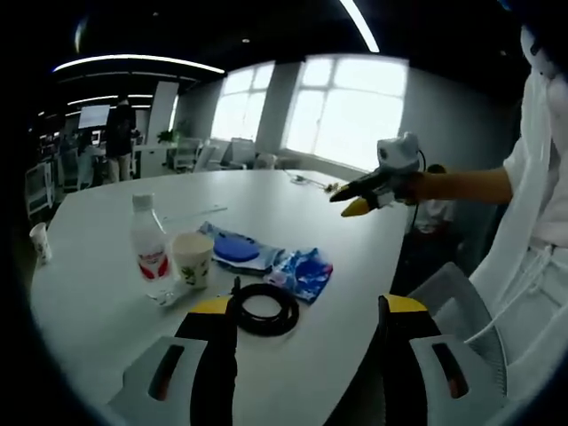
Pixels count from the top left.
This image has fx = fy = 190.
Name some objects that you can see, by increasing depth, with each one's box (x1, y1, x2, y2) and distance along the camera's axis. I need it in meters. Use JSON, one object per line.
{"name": "clear plastic bottle", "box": [130, 193, 173, 304], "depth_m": 0.172}
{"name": "paper cup", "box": [172, 233, 214, 288], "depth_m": 0.242}
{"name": "black cable coil", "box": [228, 277, 299, 336], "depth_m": 0.264}
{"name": "blue plastic package", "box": [264, 248, 333, 304], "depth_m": 0.376}
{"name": "blue plastic package", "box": [199, 222, 285, 277], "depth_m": 0.385}
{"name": "gray mesh chair", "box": [192, 145, 217, 172], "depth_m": 1.633}
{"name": "gray mesh chair", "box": [229, 138, 256, 170], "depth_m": 2.324}
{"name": "green potted plant", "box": [157, 130, 175, 143], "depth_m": 2.515}
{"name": "gray mesh chair", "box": [173, 138, 202, 170], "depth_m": 2.644}

